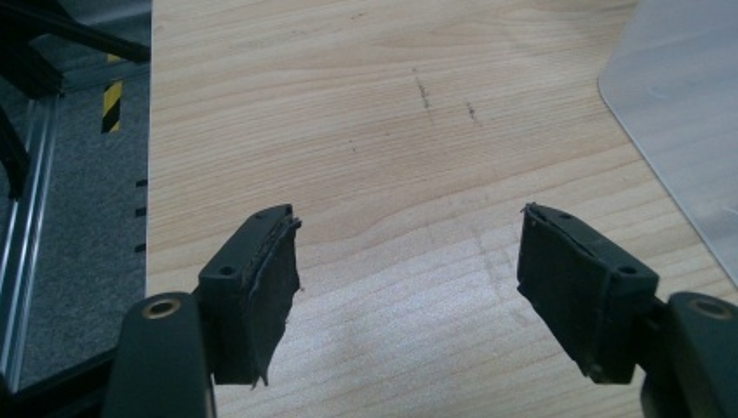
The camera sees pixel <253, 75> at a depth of 9 inches.
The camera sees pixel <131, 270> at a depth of 33 inches.
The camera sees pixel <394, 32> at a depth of 9 inches.
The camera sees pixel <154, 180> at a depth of 8 inches.
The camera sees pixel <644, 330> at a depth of 3 inches.
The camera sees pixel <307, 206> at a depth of 7 inches.
